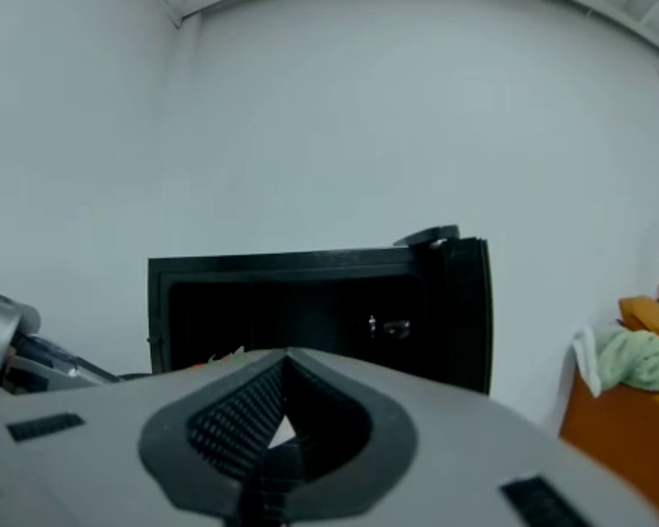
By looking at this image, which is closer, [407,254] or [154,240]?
[407,254]

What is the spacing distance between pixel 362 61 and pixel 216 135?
752 millimetres

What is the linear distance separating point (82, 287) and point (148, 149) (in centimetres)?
71.0

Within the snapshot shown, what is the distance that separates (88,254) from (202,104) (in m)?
0.860

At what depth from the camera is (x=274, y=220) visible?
0.829 m

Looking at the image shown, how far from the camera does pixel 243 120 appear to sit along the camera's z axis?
0.835 metres

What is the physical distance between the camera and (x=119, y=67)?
0.532 metres

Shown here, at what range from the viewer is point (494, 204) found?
78.8cm

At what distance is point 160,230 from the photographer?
2.767 feet

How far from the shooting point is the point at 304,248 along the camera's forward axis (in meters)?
0.827

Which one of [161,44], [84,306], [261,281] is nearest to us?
[261,281]

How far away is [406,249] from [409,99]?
880mm

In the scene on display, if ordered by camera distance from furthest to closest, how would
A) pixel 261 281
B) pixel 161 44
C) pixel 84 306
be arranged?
1. pixel 161 44
2. pixel 84 306
3. pixel 261 281

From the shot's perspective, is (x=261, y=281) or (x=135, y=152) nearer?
(x=261, y=281)

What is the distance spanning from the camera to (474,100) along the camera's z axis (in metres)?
0.785

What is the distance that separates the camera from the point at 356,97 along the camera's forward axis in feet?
2.670

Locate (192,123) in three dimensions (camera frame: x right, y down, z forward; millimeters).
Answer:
(-641, -663, 843)

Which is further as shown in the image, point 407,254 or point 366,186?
point 366,186

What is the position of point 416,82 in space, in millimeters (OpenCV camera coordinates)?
(407, -754, 801)

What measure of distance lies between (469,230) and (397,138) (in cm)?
43.5

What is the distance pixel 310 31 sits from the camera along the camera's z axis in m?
0.826

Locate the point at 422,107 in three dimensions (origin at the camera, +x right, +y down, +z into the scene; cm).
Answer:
(40.6, -62.1, 80.0)

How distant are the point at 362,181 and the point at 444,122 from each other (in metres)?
0.436
